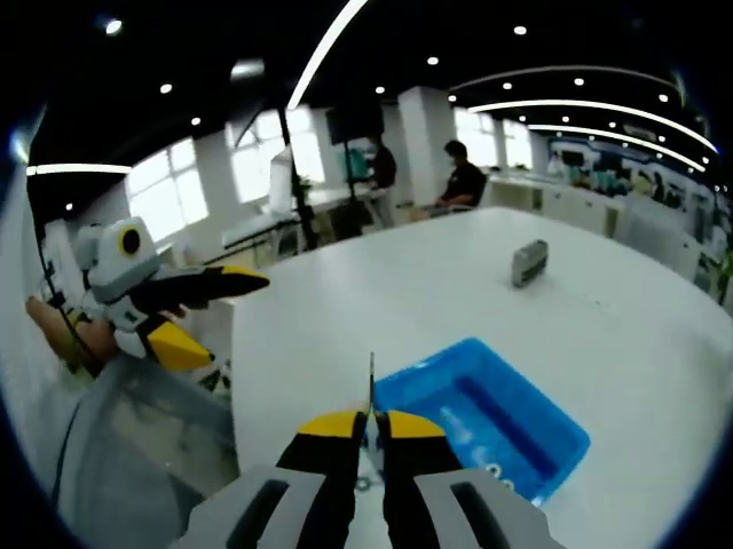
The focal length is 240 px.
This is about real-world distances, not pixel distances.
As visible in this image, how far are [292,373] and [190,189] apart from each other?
4260 mm

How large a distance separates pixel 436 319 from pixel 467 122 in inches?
218.59

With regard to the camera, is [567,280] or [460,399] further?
[567,280]

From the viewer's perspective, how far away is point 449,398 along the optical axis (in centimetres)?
22.9

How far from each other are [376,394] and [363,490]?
91mm

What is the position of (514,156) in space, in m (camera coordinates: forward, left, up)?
(4.724, -3.718, 3.496)

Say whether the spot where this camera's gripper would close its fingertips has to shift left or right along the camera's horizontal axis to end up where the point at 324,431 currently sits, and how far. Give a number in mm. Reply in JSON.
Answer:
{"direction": "left", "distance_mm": 21}

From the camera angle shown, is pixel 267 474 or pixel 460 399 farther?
pixel 460 399

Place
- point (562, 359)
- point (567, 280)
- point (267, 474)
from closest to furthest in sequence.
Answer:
1. point (267, 474)
2. point (562, 359)
3. point (567, 280)

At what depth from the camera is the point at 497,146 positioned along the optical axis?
4.48 metres

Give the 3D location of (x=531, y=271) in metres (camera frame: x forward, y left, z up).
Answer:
(0.385, -0.305, 0.038)

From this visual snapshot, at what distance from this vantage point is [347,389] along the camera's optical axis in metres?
0.27

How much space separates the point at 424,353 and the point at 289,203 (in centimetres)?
63.3

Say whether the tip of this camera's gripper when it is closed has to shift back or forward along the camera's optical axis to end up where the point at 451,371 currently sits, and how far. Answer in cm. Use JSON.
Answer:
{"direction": "forward", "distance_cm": 11.1}

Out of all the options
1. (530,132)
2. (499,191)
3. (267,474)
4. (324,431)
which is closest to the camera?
(267,474)

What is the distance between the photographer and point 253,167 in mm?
3269

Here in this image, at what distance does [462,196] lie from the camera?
186.2cm

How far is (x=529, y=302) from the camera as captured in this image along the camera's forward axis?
0.35 meters

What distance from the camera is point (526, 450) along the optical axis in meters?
0.15

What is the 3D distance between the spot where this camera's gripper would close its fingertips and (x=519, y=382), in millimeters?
138

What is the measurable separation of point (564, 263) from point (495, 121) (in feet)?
19.88

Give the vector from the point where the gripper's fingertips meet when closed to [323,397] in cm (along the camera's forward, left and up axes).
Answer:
(13.3, 5.8, -6.0)

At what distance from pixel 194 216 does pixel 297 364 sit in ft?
13.79

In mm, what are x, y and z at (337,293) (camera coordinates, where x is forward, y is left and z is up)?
(475, 65, -3)

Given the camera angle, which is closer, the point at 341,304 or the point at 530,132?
the point at 341,304

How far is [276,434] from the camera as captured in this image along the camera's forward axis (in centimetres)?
21.6

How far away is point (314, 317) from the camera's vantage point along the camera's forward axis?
410mm
